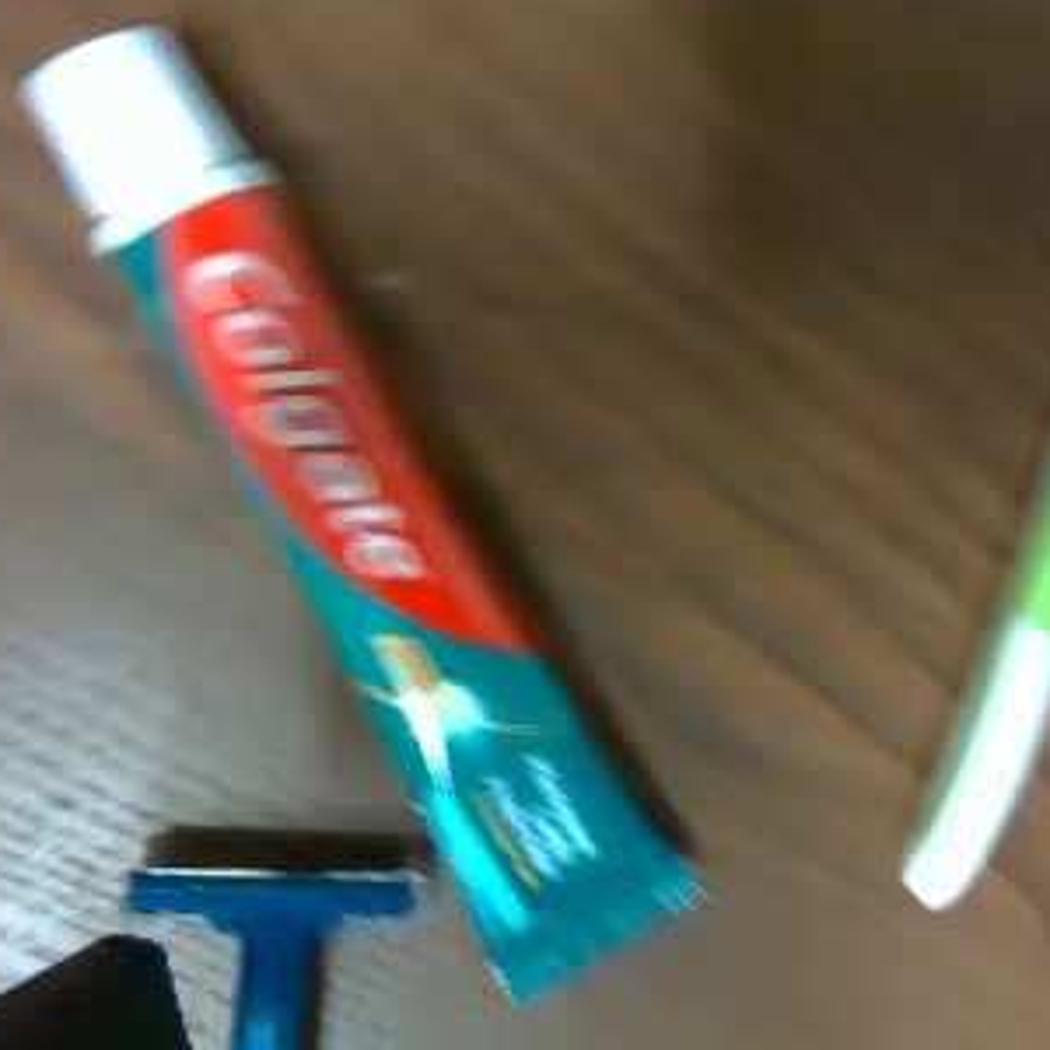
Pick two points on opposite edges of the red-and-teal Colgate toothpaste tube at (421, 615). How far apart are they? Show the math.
Actual span ~ 14.5 cm
Endpoints: (96, 38), (608, 947)
Apparent span = sqrt((608 - 96)**2 + (947 - 38)**2) = 1043 px
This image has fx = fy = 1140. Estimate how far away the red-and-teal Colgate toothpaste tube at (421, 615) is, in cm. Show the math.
Distance = focal length * actual span / apparent span = 1140 * 14.5 / 1043 = 15.8 cm
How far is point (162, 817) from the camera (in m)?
0.17
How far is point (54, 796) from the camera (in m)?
0.17
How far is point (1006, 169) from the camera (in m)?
0.19
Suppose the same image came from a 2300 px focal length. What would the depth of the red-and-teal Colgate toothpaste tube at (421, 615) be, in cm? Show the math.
Distance = focal length * actual span / apparent span = 2300 * 14.5 / 1043 = 32.0 cm
